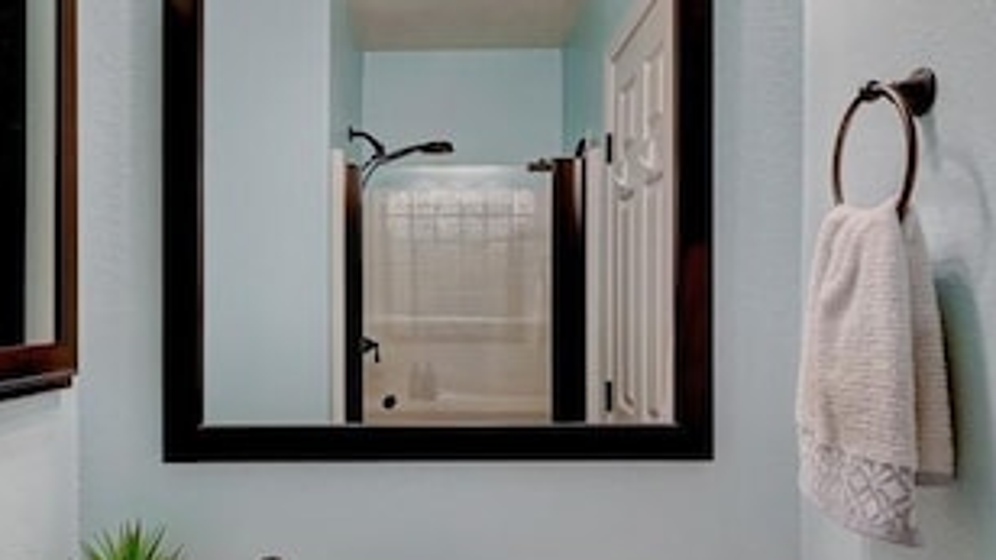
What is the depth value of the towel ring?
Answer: 99.2 cm.
